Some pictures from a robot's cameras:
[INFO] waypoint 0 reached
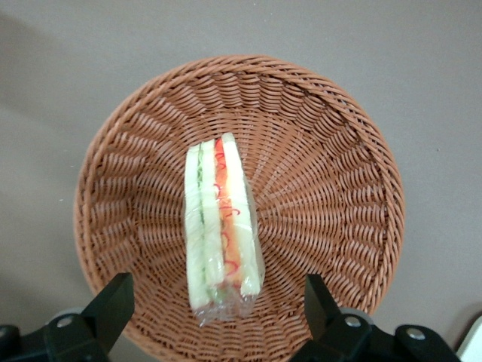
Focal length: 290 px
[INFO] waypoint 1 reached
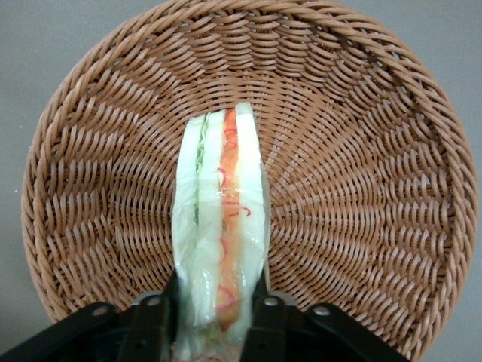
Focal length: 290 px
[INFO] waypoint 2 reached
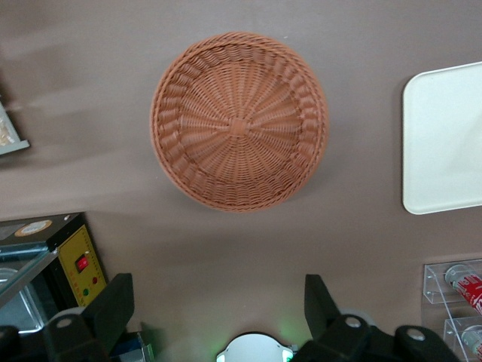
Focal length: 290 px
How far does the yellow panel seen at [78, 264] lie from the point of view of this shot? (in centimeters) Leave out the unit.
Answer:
55.9
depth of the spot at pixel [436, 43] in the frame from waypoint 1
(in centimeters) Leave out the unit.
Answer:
23.0
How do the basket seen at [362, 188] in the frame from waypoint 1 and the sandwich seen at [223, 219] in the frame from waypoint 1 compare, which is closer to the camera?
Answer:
sandwich
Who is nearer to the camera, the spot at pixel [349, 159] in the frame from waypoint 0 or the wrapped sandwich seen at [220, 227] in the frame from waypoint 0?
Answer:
wrapped sandwich seen at [220, 227] in the frame from waypoint 0
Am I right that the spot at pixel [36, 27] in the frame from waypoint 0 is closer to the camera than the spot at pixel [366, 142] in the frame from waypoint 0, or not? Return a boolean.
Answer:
False
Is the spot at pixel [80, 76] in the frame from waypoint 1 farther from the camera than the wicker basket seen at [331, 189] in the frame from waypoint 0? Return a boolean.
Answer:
False
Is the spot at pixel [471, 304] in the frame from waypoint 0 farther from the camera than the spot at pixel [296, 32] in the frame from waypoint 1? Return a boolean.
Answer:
True
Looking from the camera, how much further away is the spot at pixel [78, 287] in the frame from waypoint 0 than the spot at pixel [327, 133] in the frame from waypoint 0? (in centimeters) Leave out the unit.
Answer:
4.3
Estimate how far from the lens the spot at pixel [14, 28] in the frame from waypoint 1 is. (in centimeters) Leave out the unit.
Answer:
22.6
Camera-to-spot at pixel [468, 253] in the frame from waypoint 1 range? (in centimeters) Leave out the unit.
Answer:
18.4
